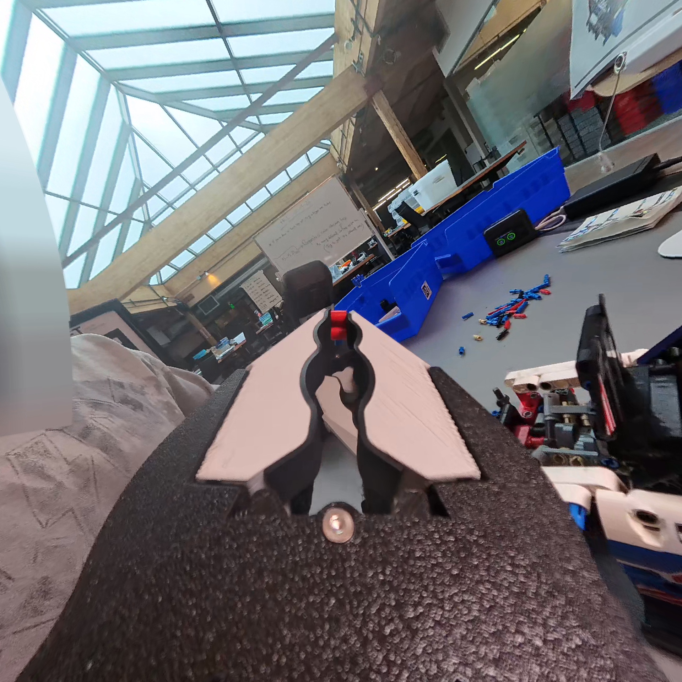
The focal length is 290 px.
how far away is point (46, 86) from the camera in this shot 4.007 m
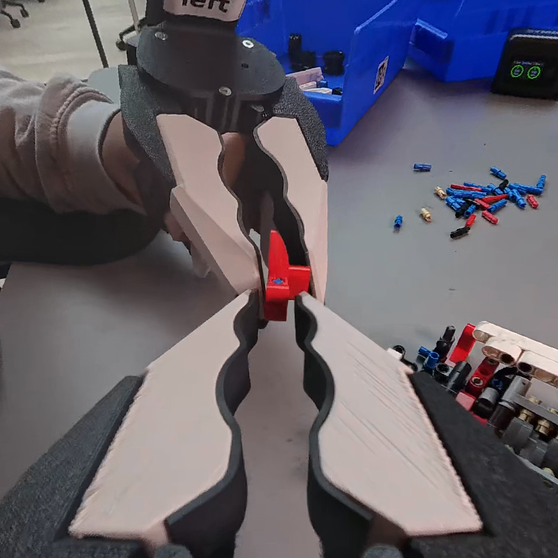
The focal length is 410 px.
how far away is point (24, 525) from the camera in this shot 0.058 m
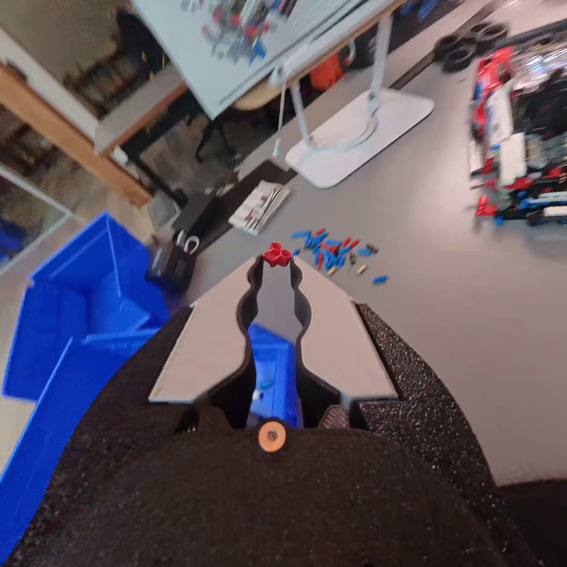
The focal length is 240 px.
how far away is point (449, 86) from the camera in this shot 0.389 m
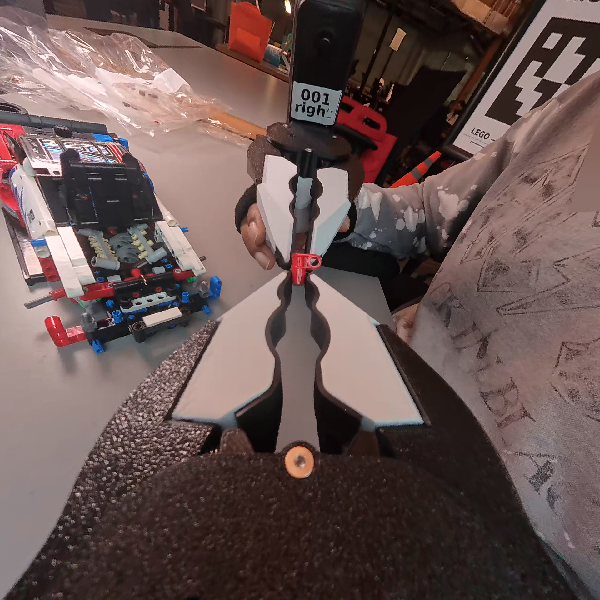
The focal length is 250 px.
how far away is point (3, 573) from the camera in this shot 0.106 m
